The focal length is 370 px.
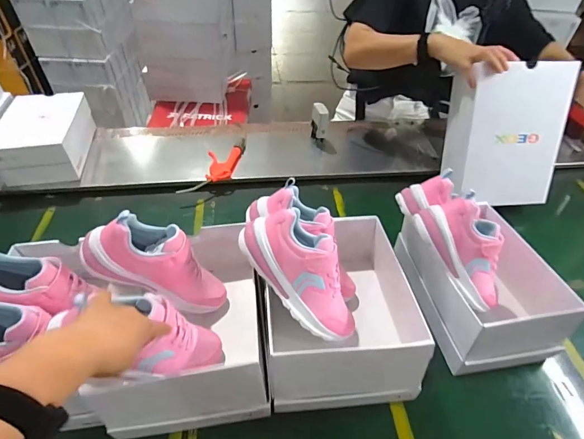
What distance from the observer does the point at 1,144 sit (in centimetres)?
85.4

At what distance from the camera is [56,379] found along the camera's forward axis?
0.290m

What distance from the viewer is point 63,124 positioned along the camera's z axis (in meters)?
0.931

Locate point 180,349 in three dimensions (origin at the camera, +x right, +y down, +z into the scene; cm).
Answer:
(-15.7, 18.4, 51.2)

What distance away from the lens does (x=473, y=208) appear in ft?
1.898

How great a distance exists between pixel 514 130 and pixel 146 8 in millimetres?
1248

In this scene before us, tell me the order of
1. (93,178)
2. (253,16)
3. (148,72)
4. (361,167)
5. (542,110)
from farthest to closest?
(253,16)
(148,72)
(361,167)
(93,178)
(542,110)

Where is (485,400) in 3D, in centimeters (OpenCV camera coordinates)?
(32.5, 30.2, 59.2)

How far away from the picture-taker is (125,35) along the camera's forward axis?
6.950ft

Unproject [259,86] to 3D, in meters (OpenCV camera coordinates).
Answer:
(-0.177, -0.736, 2.101)

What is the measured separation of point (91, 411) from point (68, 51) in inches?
80.53

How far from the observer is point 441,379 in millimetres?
614

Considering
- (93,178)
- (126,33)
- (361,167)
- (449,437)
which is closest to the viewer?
(449,437)

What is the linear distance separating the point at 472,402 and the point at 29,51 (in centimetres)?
242.7

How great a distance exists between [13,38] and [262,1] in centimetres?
124.6

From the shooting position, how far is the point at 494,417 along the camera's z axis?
57.5cm

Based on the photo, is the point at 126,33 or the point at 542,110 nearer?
the point at 542,110

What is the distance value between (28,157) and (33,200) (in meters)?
0.122

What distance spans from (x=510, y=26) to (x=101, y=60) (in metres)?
1.903

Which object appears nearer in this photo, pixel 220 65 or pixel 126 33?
pixel 220 65

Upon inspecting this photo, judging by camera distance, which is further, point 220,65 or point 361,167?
point 220,65

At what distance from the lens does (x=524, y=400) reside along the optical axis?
1.940 feet

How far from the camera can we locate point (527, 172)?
90.0 cm
